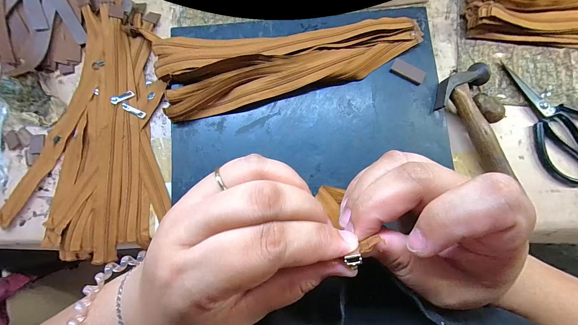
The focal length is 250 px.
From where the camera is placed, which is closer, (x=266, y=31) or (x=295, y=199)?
(x=295, y=199)

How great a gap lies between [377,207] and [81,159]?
0.45 meters

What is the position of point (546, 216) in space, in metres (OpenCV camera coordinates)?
(0.376, 0.079, 0.370)

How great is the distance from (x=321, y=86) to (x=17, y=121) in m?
0.49

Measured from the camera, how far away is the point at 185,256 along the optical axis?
0.341 feet

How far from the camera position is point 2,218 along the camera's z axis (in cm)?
37.4

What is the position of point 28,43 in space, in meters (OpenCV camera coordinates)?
(-0.410, -0.188, 0.399)

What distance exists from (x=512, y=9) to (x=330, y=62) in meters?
0.28

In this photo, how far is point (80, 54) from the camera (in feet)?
1.38

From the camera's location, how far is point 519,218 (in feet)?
0.32

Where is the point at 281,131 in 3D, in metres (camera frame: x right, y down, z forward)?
(-0.011, -0.046, 0.375)

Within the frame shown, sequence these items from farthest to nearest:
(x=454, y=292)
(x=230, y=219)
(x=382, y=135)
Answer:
(x=382, y=135), (x=454, y=292), (x=230, y=219)

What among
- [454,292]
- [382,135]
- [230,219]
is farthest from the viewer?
[382,135]

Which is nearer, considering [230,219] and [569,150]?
[230,219]

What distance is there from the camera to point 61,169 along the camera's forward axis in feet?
1.29

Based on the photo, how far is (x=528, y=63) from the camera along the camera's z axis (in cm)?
39.5

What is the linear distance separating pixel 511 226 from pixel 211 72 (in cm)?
36.6

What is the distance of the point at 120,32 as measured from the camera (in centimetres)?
39.5

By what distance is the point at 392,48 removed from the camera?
376 mm

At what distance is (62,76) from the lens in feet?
1.37

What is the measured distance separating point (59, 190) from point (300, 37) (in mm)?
434

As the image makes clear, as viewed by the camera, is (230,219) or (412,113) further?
(412,113)

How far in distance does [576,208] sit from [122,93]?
0.70m
